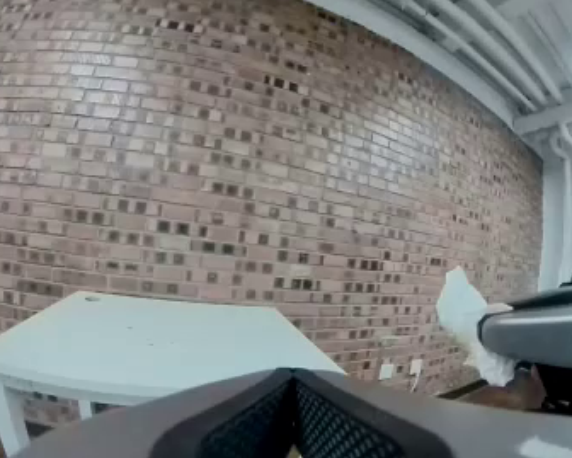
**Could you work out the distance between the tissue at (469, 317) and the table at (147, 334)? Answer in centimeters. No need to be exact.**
about 69 centimeters

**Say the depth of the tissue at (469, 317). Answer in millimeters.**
about 139 millimeters

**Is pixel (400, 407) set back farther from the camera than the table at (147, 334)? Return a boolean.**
false

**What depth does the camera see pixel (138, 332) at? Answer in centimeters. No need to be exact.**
about 59 centimeters

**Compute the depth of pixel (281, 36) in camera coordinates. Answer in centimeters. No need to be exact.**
about 113 centimeters

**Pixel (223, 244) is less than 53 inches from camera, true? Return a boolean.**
true

